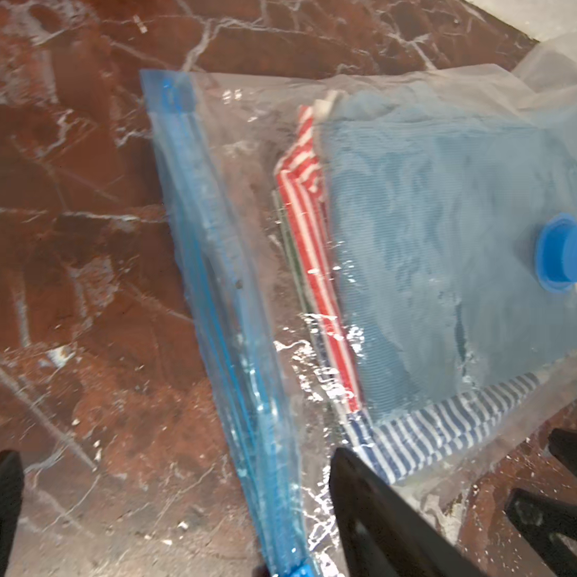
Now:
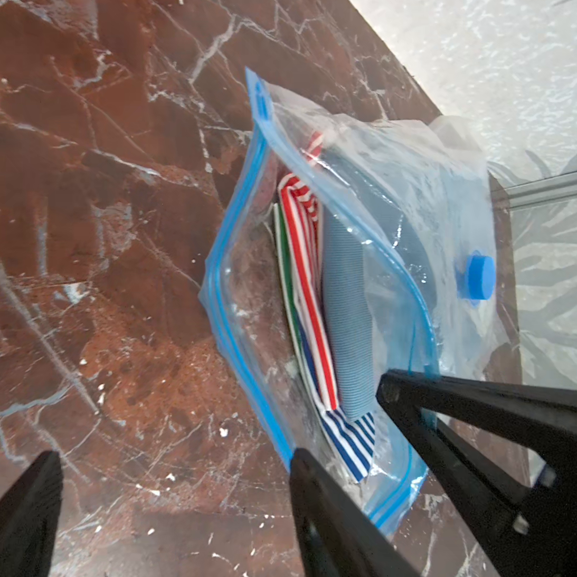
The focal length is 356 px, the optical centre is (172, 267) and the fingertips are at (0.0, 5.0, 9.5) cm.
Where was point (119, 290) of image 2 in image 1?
[106, 345]
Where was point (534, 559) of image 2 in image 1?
out of view
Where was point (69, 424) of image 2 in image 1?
[68, 484]
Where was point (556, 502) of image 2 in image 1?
out of view
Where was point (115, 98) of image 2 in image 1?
[81, 155]
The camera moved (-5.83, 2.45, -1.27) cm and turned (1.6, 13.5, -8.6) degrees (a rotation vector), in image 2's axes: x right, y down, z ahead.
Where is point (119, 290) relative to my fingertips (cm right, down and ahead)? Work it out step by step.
Match in image 1: (106, 345)
Lens distortion: small
Without the rotation = (106, 345) rotated by (-1.6, -13.5, 8.6) degrees = (0, 344)
Parallax in x = 0 - 119 = -119 px
Pixels from centre = 0 - 172 = -172 px
Depth = (focal length * move right - pixels from centre * move ahead) / parallax = (356 * (-5.83) - (-172) * (-1.27)) / (-119) = (-2075.48 - 218.44) / (-119) = -2293.92 / (-119) = 19.3 cm
Right of the camera = (x - centre x) * depth / focal length = (119 - 172) * 19.3 / 356 = -2.9 cm
Down from the camera = (y - centre y) * depth / focal length = (290 - 267) * 19.3 / 356 = 1.2 cm
Offset = (right, down, depth) - fingertips = (-2.9, 1.2, 19.3) - (0.0, 5.0, 9.5) = (-2.9, -3.8, 9.8) cm
Would the fingertips close on that exact spot? no
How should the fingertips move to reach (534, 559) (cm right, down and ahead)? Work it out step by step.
Match in image 1: out of view, so can't triangulate
Estimated depth ≈ 12.7 cm
Right of the camera ≈ 13.0 cm
Down from the camera ≈ 9.8 cm
Offset = (right, down, depth) - fingertips = (13.0, 9.8, 12.7) - (0.0, 5.0, 9.5) = (13.0, 4.8, 3.2) cm
Would the fingertips close on that exact spot? no
